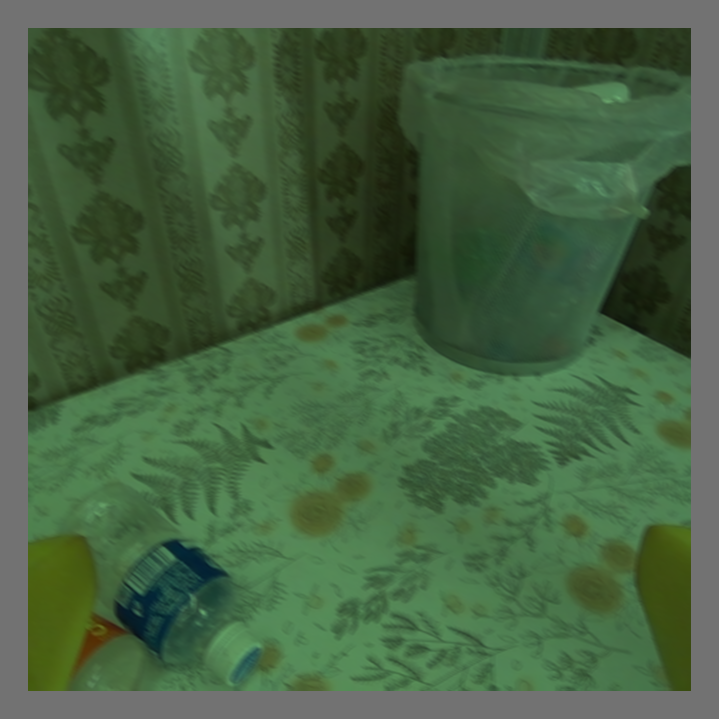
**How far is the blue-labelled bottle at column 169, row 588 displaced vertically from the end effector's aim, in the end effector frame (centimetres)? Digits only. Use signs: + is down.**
19.8

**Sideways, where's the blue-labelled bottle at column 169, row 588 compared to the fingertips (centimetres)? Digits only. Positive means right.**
-11.5

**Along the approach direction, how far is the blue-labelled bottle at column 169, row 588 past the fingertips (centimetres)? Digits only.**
16.5

